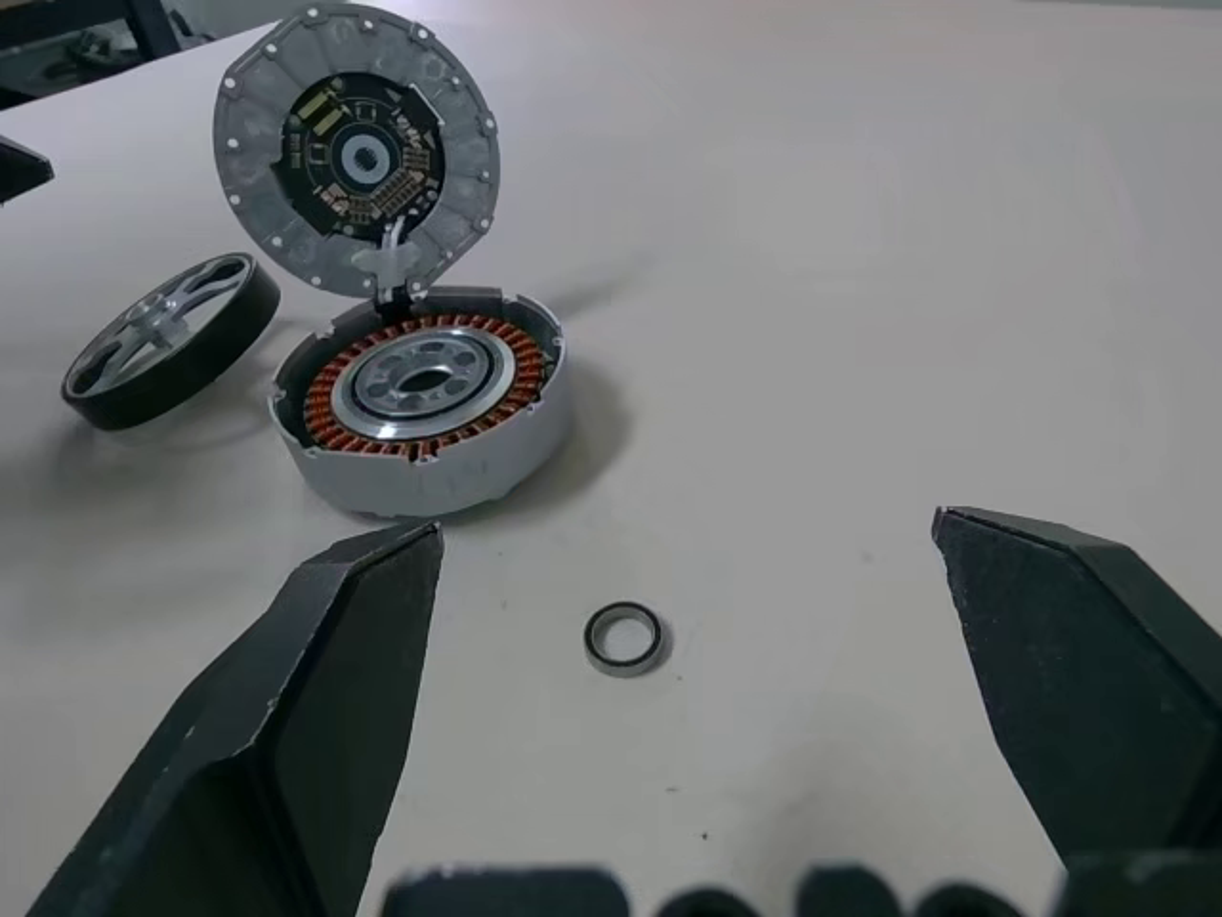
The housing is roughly 0.091 metres across.
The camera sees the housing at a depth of 0.216 metres.
